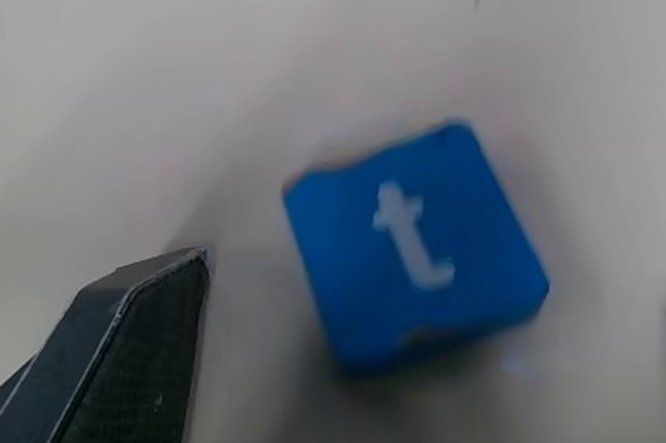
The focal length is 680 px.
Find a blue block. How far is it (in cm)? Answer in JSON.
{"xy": [416, 247], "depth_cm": 9.4}
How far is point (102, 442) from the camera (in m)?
0.065
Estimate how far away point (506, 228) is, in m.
0.093
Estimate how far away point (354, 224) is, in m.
0.097
